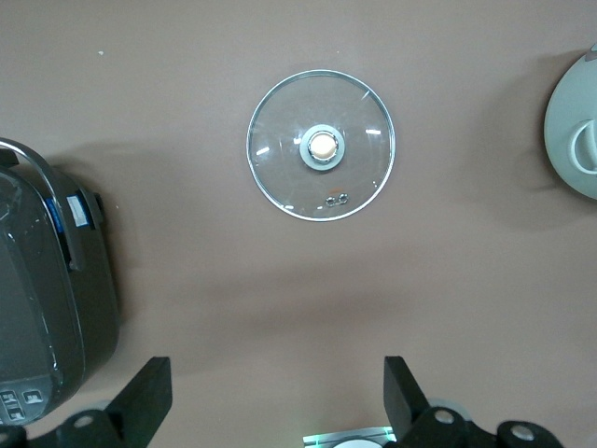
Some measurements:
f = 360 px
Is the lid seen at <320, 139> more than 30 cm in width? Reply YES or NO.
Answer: NO
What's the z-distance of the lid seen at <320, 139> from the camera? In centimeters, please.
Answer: about 53.4 cm
